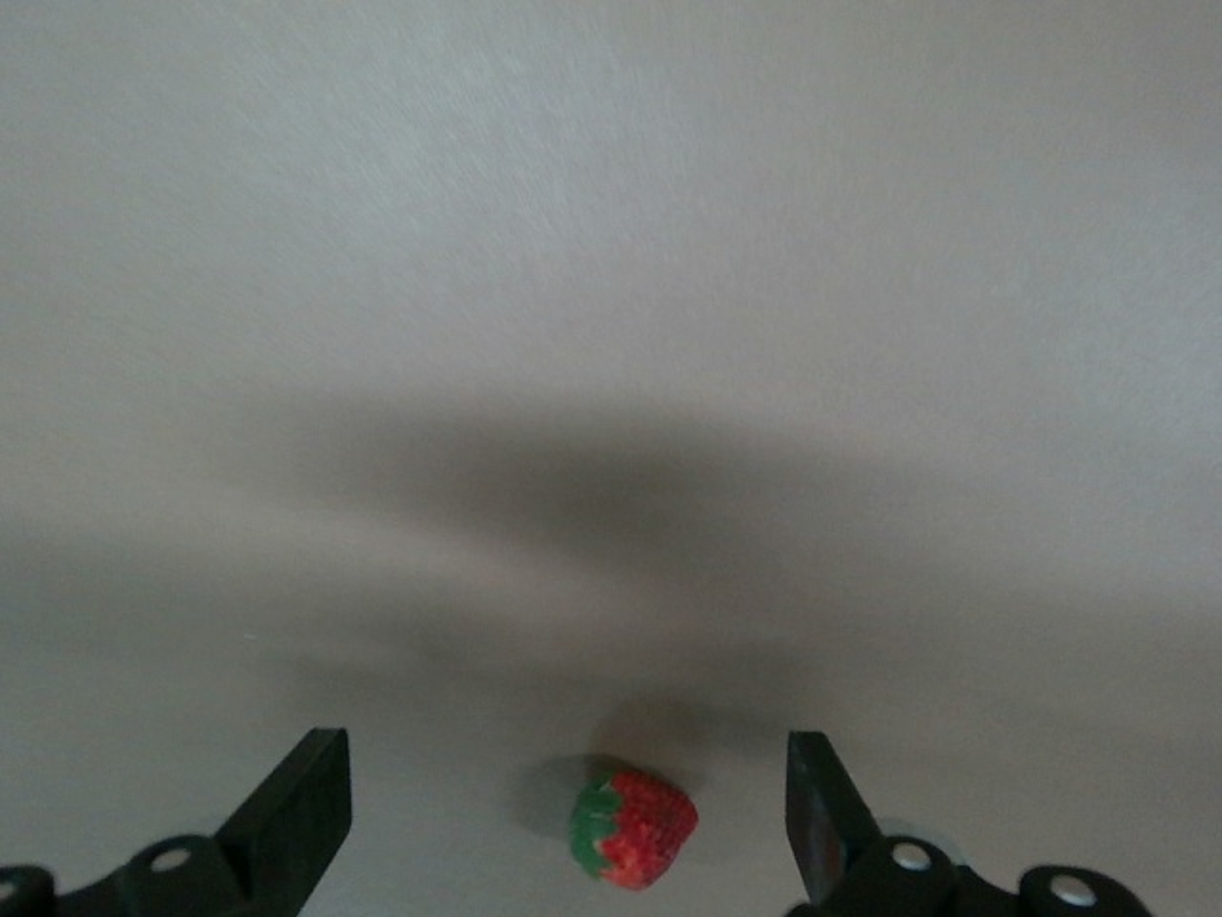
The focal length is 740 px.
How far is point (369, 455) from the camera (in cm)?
20.2
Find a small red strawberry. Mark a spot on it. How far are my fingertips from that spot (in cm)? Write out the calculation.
Where the fingertips would meet: pixel (570, 746), depth ≈ 16.4 cm
Small red strawberry: pixel (634, 820), depth ≈ 21.2 cm
Ahead = object depth - fingertip depth = 21.2 - 16.4 = 4.8 cm
Right of the fingertips ≈ 1.5 cm
Down from the fingertips ≈ 4.0 cm
Distance = √(ahead² + right² + down²) = √(4.8² + 1.5² + 4.0²) = 6.4 cm
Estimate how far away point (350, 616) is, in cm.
21.2
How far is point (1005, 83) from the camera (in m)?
0.195
